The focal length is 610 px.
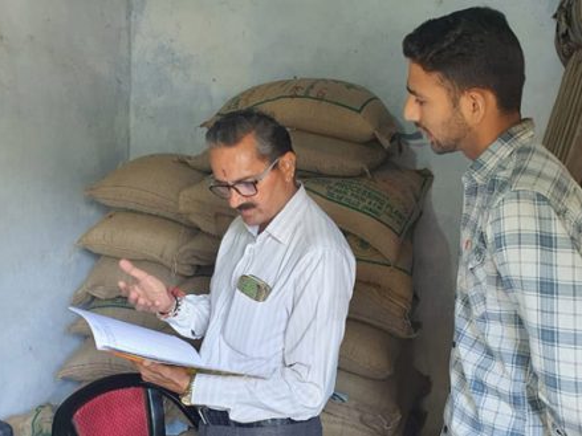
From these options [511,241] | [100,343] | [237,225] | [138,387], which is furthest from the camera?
[138,387]

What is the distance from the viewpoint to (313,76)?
253cm

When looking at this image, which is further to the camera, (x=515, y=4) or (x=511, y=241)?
(x=515, y=4)

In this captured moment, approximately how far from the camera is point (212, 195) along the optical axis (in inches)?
81.0

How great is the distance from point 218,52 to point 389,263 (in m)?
1.28

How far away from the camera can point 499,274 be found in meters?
0.88

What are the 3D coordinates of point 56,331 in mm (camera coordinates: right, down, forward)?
(-894, 437, 2411)

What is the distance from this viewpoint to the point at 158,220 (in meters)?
2.26

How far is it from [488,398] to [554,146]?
1.17m

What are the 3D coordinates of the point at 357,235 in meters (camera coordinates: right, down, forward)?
(0.22, 0.06, 1.96)

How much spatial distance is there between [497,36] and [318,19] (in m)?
1.69

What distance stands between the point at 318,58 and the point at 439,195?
755mm

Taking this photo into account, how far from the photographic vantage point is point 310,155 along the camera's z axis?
6.79ft

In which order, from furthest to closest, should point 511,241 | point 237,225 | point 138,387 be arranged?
point 138,387
point 237,225
point 511,241

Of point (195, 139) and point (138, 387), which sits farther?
point (195, 139)

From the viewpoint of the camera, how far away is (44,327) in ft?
7.72

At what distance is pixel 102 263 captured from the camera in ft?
7.69

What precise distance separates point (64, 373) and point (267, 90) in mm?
1222

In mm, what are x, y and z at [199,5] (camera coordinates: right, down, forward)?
(-392, -917, 2665)

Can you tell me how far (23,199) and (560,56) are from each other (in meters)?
2.00

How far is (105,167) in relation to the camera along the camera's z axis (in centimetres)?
263

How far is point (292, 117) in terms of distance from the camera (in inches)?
82.7

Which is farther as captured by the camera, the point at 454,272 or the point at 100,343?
the point at 454,272
